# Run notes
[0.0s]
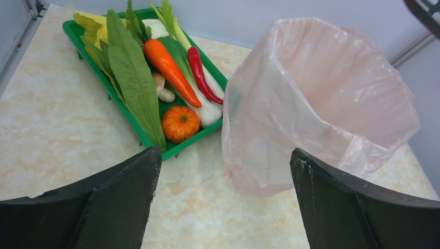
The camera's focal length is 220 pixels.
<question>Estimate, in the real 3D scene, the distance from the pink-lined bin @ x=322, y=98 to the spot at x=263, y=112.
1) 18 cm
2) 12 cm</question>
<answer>1</answer>
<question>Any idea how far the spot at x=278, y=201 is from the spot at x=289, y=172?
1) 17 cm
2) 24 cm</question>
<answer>2</answer>
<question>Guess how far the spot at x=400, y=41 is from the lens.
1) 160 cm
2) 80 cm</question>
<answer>2</answer>
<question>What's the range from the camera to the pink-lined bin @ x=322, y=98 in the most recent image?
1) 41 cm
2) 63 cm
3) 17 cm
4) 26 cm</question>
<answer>1</answer>
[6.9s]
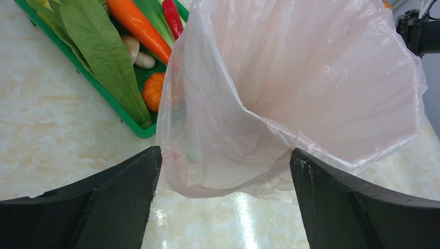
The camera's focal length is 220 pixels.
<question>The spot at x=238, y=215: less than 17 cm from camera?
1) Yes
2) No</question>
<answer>2</answer>
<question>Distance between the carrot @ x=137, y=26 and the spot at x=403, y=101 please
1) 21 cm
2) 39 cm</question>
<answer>2</answer>
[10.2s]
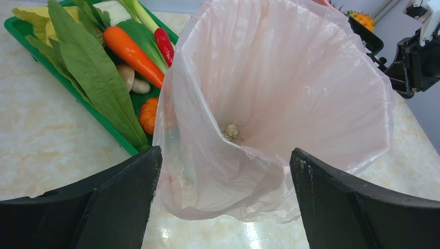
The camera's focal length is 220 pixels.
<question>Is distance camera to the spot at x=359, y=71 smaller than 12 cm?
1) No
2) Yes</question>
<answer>1</answer>
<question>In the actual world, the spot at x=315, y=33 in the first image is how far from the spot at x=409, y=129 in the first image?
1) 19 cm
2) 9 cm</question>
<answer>1</answer>
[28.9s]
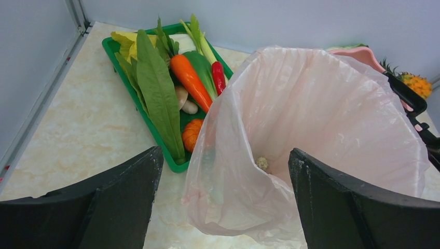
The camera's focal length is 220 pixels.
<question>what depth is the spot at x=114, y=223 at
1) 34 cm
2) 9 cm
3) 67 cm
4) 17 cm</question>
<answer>2</answer>
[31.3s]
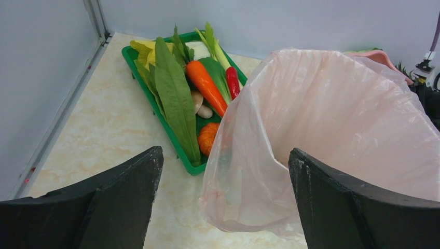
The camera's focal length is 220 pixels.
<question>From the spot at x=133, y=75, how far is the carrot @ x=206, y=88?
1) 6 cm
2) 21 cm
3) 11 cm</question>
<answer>2</answer>
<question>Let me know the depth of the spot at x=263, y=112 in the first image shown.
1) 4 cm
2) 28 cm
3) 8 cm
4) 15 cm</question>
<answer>2</answer>
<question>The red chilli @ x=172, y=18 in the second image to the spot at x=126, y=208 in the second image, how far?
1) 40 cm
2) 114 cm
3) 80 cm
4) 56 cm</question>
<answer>1</answer>
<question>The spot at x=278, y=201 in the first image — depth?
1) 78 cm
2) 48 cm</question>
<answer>2</answer>
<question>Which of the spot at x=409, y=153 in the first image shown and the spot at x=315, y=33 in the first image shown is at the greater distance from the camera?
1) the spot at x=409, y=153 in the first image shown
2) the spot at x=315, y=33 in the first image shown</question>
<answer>1</answer>
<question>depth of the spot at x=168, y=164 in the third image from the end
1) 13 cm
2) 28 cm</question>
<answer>2</answer>
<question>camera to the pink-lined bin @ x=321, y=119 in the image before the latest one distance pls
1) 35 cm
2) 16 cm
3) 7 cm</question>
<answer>1</answer>
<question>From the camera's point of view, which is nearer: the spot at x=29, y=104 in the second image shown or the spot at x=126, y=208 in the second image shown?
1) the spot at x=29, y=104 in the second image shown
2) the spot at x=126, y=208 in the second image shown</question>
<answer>2</answer>
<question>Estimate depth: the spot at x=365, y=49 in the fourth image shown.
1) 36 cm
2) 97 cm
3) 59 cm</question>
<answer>3</answer>
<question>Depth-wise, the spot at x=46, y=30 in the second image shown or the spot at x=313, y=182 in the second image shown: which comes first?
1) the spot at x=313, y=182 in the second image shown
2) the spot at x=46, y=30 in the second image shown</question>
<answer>1</answer>
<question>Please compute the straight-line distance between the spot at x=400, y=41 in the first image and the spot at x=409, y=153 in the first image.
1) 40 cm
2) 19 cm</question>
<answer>1</answer>
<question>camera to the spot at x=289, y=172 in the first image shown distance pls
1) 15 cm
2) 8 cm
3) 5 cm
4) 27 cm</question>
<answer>4</answer>
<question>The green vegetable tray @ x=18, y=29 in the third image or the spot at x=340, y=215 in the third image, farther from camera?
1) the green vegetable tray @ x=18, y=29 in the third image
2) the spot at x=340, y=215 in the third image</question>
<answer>1</answer>
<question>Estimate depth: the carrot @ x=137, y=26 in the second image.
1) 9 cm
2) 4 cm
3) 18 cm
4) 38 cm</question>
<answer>4</answer>
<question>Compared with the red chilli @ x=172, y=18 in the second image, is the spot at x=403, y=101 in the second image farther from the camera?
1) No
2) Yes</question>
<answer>1</answer>
